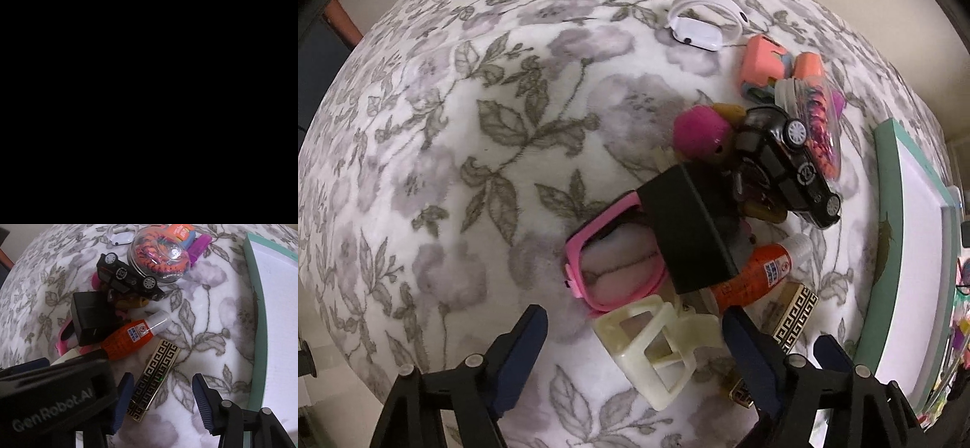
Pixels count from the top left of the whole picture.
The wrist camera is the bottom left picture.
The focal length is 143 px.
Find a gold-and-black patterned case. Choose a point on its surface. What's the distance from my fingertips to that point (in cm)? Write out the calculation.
Where the fingertips would meet: pixel (162, 378), depth ≈ 12.9 cm
Gold-and-black patterned case: pixel (157, 376), depth ≈ 12.2 cm
Forward = object depth − fingertip depth = 12.2 − 12.9 = -0.7 cm
Right of the fingertips ≈ -0.5 cm
Down from the fingertips ≈ -0.3 cm
Straight-line distance = √(forward² + right² + down²) = √((-0.7)² + (-0.5)² + (-0.3)²) = 0.9 cm
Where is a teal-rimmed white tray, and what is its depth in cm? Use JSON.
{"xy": [259, 304], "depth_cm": 12.3}
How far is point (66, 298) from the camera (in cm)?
18.1
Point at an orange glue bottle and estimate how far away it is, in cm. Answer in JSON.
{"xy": [131, 337], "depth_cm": 13.0}
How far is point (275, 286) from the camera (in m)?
0.145
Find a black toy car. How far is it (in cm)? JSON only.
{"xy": [127, 278], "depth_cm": 11.0}
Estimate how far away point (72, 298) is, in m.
0.121
